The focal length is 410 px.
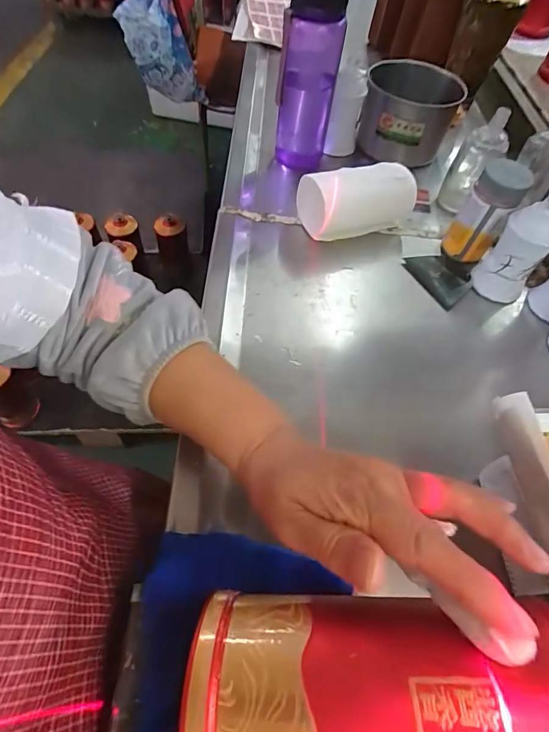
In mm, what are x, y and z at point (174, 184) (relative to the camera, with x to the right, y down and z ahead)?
(-407, -734, 1647)

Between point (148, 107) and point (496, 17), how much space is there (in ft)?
5.70

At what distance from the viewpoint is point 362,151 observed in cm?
62.6

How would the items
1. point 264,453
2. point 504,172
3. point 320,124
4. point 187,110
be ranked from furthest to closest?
point 187,110 > point 320,124 > point 504,172 > point 264,453

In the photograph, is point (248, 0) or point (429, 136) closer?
point (429, 136)

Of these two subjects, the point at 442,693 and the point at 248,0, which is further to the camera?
the point at 248,0

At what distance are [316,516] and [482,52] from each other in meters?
0.82

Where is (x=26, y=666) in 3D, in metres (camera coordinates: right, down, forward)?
(-0.121, 0.146, 0.198)

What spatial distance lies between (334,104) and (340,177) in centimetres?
14.4

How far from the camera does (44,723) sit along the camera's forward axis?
0.22 meters

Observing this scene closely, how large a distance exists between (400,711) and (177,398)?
0.19m

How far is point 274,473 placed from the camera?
229 millimetres

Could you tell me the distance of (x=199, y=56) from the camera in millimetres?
1339

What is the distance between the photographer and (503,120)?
501 mm

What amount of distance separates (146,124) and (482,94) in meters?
1.64

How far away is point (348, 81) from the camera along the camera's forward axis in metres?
0.55

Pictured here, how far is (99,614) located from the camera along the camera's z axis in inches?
10.50

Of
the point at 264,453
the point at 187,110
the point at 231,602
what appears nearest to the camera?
the point at 231,602

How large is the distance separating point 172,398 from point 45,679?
162 millimetres

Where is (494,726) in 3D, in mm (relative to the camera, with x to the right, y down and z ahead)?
(80, 131, 155)

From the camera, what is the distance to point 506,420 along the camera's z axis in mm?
268

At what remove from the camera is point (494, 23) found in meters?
0.65
